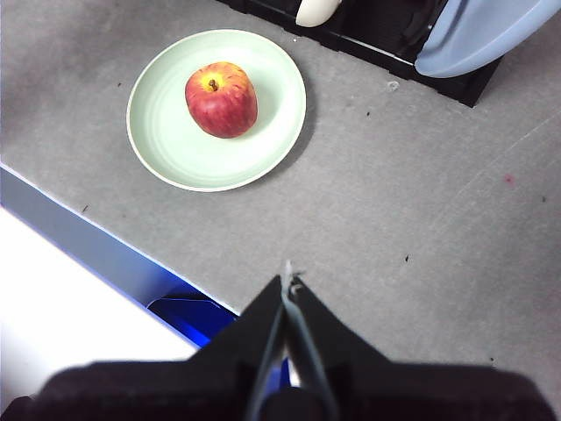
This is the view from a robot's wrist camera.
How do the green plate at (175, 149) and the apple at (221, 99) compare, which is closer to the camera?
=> The apple
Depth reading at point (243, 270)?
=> 40cm
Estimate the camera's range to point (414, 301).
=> 38cm
